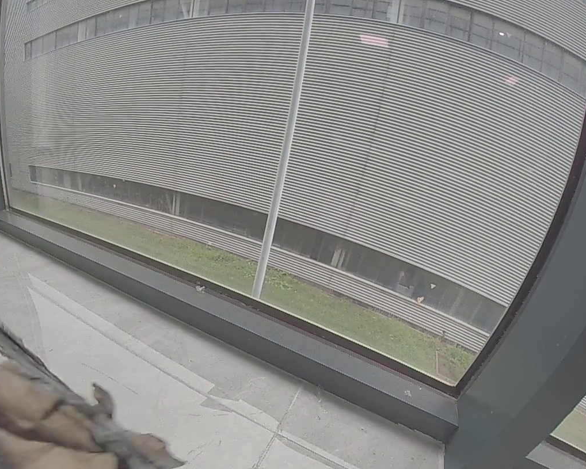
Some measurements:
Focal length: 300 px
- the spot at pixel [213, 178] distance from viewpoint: 19.8 in
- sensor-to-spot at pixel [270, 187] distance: 18.9 in
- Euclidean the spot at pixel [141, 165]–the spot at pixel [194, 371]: 15.9 in
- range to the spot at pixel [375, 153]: 16.7 in
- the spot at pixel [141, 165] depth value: 21.2 in
